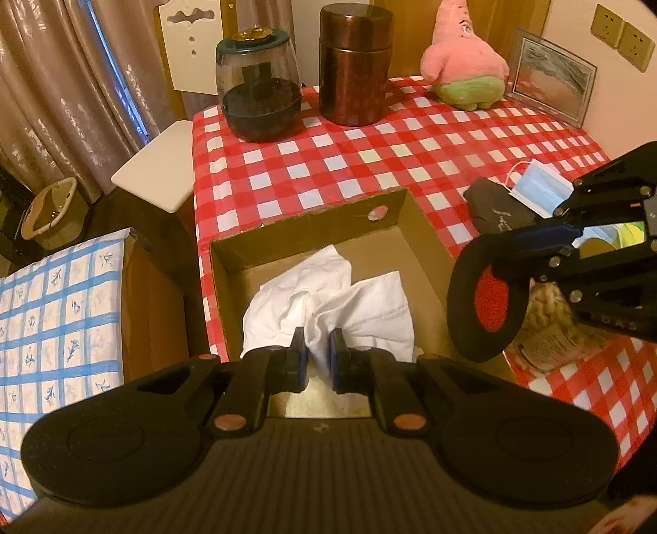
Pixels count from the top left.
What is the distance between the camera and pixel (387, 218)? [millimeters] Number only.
340
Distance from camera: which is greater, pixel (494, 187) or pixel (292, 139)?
pixel (292, 139)
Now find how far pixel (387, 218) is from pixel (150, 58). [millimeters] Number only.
1313
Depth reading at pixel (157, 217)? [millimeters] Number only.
1316
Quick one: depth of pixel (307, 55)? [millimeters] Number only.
1091
